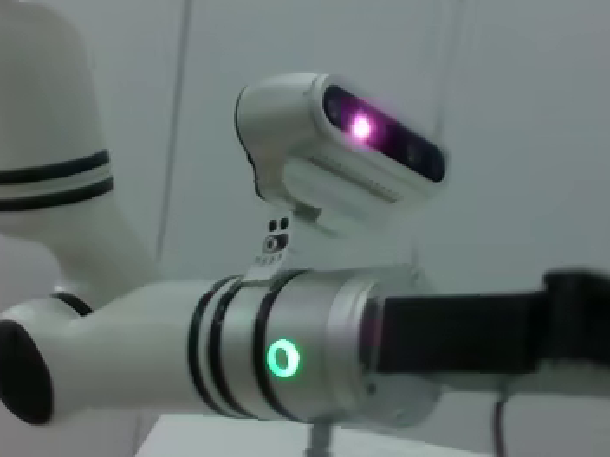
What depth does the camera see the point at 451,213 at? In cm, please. 131.8 cm.
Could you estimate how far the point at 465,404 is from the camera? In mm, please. 1365 mm.
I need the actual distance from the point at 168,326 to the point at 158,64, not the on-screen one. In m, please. 0.962 m.
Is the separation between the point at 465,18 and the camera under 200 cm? Yes.
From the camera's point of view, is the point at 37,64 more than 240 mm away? Yes.
